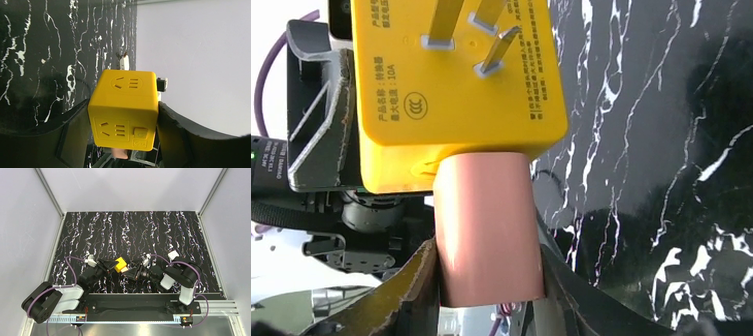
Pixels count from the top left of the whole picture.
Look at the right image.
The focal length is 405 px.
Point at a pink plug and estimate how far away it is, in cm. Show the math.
Pixel: (487, 227)
Edges: (479, 153), (493, 303)
Size in pixels = sqrt((493 - 479)**2 + (303 - 153)**2) = 151 px
Real size ~ 4.3 cm
Distance from the camera = focal length * real size / size in pixels = 405 * 4.3 / 151 = 11.5 cm
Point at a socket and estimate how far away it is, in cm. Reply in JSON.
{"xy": [453, 63], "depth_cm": 11.3}
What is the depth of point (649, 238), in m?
0.204
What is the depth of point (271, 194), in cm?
26.9
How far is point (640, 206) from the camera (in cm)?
21.3
